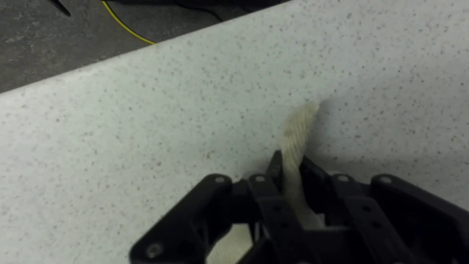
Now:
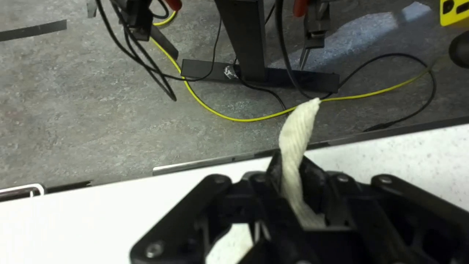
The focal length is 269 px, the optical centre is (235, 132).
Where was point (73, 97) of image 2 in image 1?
out of view
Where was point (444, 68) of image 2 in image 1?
out of view
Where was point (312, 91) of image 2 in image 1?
[254, 6]
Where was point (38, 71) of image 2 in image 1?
out of view
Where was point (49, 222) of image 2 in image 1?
out of view
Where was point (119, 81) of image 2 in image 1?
[24, 14]
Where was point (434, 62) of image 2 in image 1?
out of view
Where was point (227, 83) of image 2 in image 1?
[158, 5]
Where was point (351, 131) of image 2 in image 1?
hidden
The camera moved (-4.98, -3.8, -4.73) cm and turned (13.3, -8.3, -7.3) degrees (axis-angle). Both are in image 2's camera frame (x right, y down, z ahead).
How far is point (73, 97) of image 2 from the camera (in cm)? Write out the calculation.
Match in image 1: out of view, so can't triangulate
Estimated depth ≈ 127.0 cm
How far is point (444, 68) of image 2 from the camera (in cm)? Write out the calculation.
Match in image 1: out of view, so can't triangulate
Estimated depth ≈ 103.1 cm
